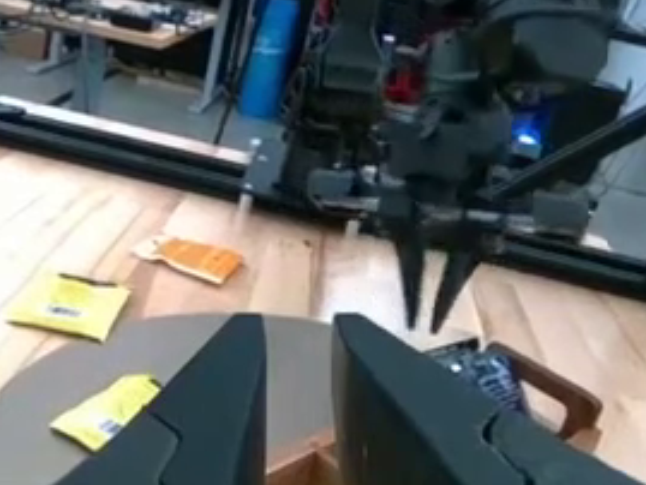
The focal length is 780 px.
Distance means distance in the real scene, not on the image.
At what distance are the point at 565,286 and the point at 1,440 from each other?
1.877 feet

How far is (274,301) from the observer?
23.71 inches

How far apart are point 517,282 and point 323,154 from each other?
0.723 feet

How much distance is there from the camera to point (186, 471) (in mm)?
62

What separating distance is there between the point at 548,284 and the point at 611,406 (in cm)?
21.9

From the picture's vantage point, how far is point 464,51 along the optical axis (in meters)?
0.511

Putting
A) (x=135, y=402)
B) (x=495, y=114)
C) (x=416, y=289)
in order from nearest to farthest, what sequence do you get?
(x=135, y=402) < (x=495, y=114) < (x=416, y=289)

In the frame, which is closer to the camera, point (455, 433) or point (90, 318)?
point (455, 433)

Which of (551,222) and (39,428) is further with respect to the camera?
(551,222)

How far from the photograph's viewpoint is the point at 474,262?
0.539m

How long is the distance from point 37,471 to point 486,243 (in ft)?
1.018

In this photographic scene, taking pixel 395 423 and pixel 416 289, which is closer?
pixel 395 423

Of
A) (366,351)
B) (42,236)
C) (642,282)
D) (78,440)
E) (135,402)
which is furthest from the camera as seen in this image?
(642,282)

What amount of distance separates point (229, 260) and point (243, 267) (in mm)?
14

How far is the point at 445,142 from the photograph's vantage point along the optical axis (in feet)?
1.592

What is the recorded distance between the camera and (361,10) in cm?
72.2

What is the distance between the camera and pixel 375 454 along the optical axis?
8.6 cm

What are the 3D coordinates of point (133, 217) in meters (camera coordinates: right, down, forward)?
(-0.171, -0.023, 0.683)

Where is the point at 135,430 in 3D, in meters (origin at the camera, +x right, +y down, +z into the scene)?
(-0.017, 0.017, 0.070)

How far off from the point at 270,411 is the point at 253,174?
0.376 meters

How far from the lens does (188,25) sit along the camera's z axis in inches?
88.45

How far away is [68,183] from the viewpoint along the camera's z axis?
719 millimetres

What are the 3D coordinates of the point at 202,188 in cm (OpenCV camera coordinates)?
(-12.3, -5.5, 77.9)
